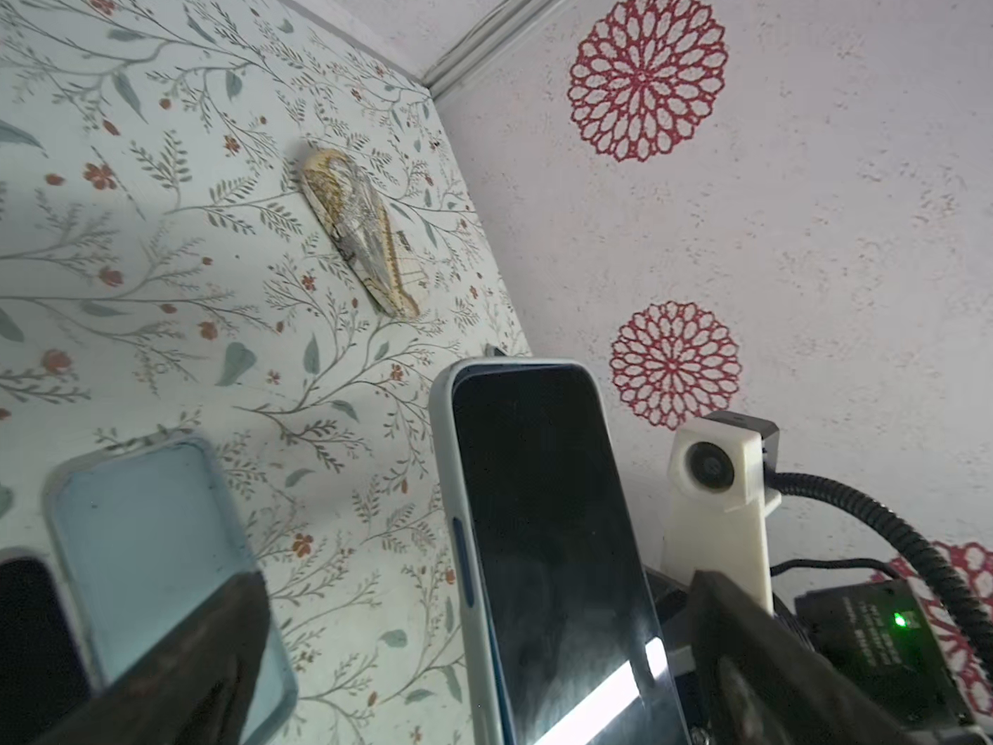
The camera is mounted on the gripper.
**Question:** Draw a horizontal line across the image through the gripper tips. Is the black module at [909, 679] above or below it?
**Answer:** below

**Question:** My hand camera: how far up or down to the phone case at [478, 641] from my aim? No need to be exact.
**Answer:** 4 centimeters down

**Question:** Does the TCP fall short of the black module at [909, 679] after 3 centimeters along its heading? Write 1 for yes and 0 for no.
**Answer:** 1

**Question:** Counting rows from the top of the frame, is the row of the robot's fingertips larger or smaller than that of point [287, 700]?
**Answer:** smaller

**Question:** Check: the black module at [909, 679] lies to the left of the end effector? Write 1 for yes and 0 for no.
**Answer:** 0

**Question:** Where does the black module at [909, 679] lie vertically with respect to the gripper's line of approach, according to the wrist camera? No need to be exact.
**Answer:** 14 centimeters down

